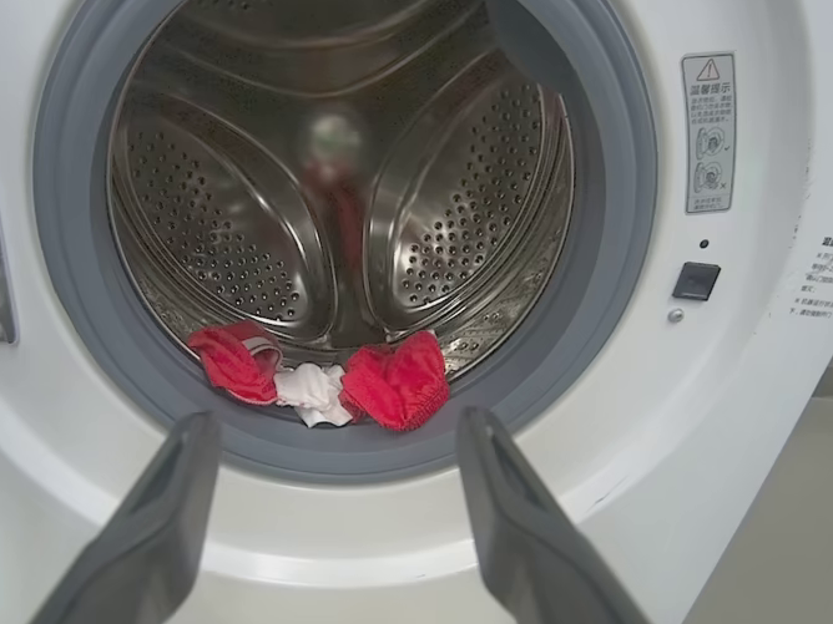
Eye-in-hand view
(1) Can you estimate how wide the clothes actually is, in centimeters?
Solution: approx. 7.7 centimeters
